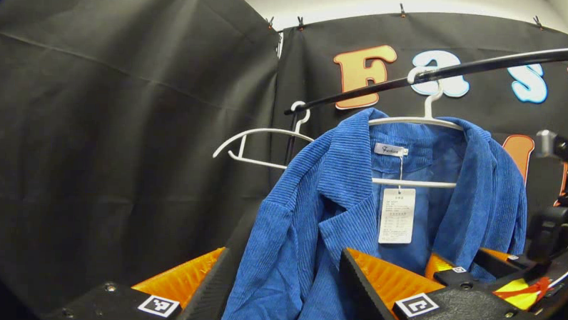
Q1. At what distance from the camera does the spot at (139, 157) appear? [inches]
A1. 22.1in.

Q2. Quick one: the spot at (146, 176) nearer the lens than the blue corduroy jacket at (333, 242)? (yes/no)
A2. No.

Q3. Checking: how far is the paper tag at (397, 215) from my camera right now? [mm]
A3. 270mm.

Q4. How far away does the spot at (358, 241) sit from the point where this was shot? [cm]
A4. 23.6cm.

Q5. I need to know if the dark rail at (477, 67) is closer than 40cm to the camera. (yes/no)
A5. Yes.

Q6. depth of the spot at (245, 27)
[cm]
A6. 85.2cm.

